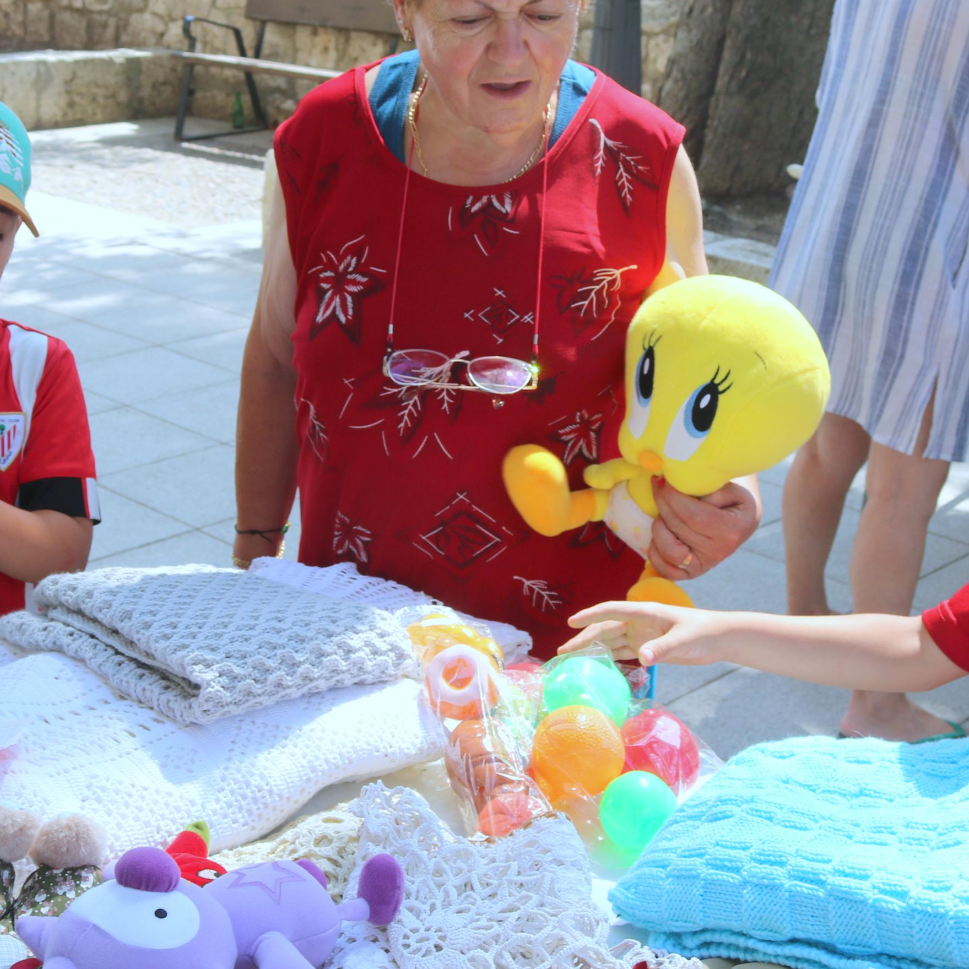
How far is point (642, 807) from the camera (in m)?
1.64
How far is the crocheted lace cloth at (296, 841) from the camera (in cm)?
154.2
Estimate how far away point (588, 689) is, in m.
1.77
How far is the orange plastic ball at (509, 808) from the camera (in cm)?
160.4
